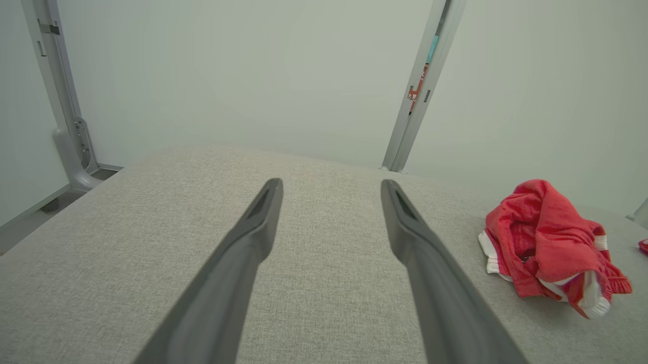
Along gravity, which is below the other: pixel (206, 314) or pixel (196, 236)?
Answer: Pixel (196, 236) is lower.
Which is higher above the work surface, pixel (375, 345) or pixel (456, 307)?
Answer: Pixel (456, 307) is higher.
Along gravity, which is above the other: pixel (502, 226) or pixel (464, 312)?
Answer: It's pixel (464, 312).
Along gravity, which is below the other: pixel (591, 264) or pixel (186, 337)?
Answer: It's pixel (591, 264).
